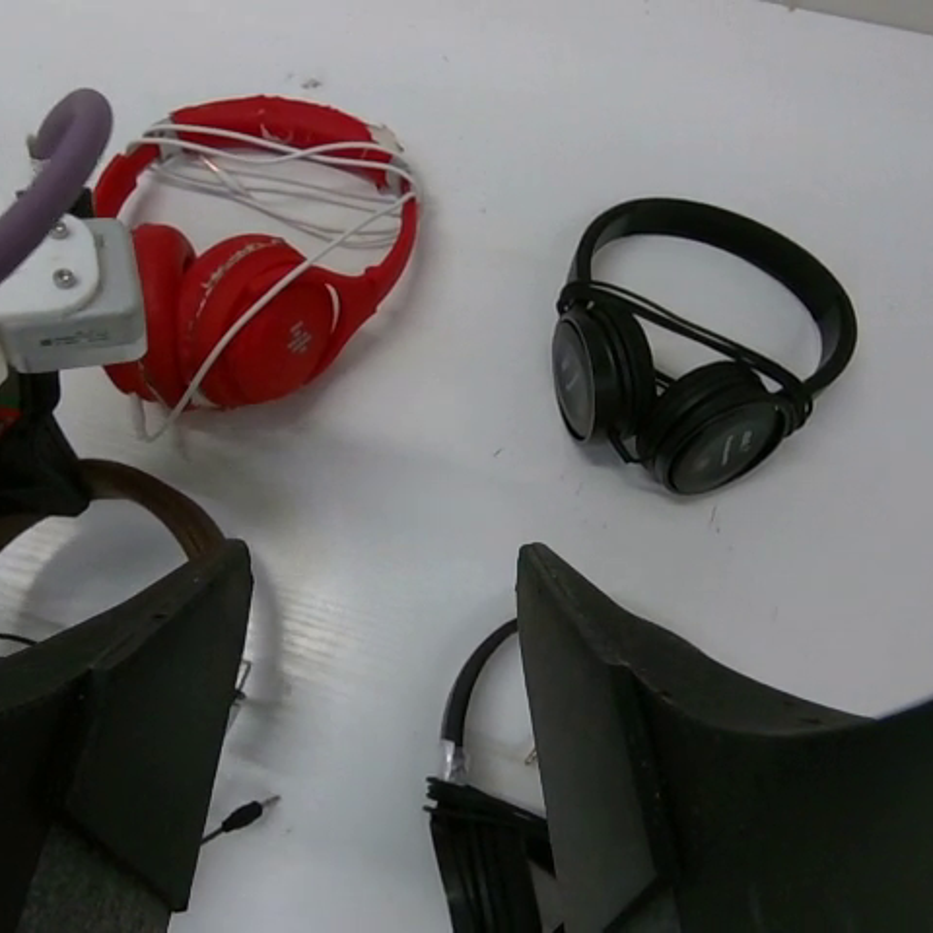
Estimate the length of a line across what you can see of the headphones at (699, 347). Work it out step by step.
Actual span: about 13.4 cm
Edges: (569, 276), (811, 409)
Apparent span = sqrt((811 - 569)^2 + (409 - 276)^2) = 276 px
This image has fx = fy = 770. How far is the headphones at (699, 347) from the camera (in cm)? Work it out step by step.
Depth = focal length * actual span / apparent span = 770 * 13.4 / 276 = 37.4 cm
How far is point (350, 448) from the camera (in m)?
0.406
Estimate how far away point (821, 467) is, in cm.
40.2
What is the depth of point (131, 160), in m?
0.433
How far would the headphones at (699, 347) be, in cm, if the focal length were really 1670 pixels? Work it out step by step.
Depth = focal length * actual span / apparent span = 1670 * 13.4 / 276 = 81.1 cm
